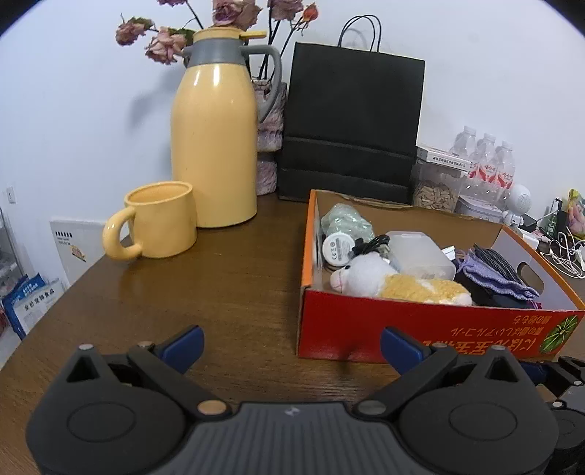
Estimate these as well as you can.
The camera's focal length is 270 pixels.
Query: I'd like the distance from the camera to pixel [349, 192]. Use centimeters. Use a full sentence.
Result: The depth of pixel [349, 192] is 51.5 cm.
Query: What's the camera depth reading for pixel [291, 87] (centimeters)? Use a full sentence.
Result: From the lens, pixel [291, 87] is about 43.2 cm away.
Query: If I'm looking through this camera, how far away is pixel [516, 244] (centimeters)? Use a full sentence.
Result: From where the picture was taken, pixel [516, 244] is about 31.3 cm away.
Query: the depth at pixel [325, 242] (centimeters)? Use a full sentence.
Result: The picture puts pixel [325, 242] at a depth of 32.4 cm.
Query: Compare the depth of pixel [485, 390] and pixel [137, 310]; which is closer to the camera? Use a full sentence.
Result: Depth-wise, of pixel [485, 390] and pixel [137, 310], the nearer is pixel [485, 390].
